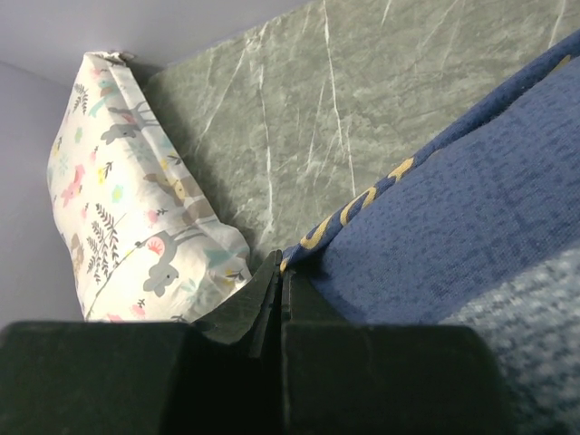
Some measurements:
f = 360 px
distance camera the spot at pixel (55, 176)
The spot at pixel (55, 176) lies at roughly 57.1 centimeters from the camera.
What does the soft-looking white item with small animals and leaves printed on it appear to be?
A patterned pillow or cushion
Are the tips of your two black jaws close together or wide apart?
The tips of the jaws are close together.
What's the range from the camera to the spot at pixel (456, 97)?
The spot at pixel (456, 97) lies at roughly 30.1 centimeters from the camera.
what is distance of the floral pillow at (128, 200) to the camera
The estimated depth of the floral pillow at (128, 200) from the camera is 42.4 centimeters.
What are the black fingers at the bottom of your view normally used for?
They are used for gripping and holding objects.
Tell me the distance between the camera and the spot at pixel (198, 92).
The camera's distance to the spot at pixel (198, 92) comes out to 52.3 centimeters.
